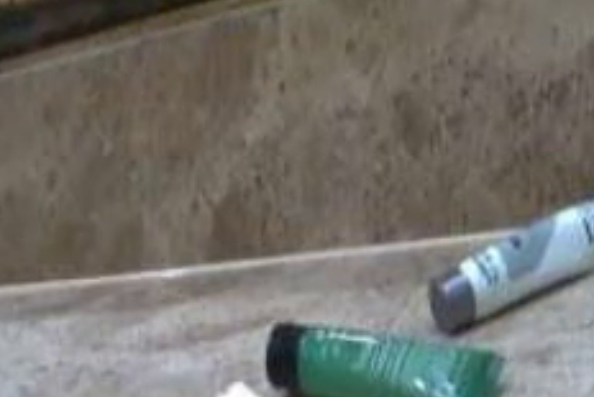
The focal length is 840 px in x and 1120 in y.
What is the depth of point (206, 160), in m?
0.550
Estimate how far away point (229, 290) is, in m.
0.526
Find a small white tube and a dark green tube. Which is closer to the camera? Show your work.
Small white tube: at (574, 242), depth: about 40.7 cm
Dark green tube: at (364, 370), depth: about 36.0 cm
Compare the depths: 36.0 < 40.7
Closer to the camera: dark green tube
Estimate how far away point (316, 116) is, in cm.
51.0
